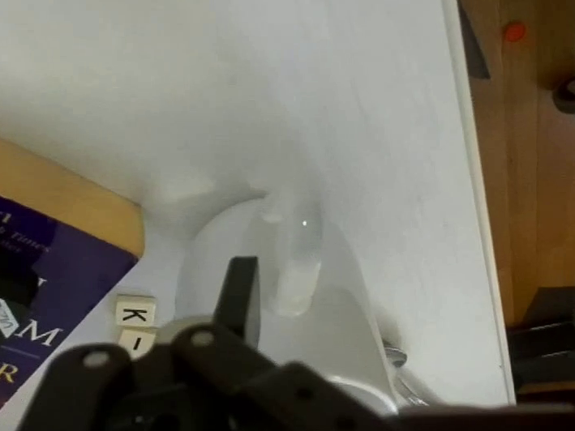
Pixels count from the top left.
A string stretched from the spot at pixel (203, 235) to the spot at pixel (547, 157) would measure ninety-seven centimetres.
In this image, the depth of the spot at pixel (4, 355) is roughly twenty-seven centimetres.
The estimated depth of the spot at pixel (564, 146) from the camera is one hundred five centimetres.
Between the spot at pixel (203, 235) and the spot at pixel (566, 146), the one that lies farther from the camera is the spot at pixel (566, 146).
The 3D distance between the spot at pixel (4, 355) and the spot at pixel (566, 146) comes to one hundred two centimetres.
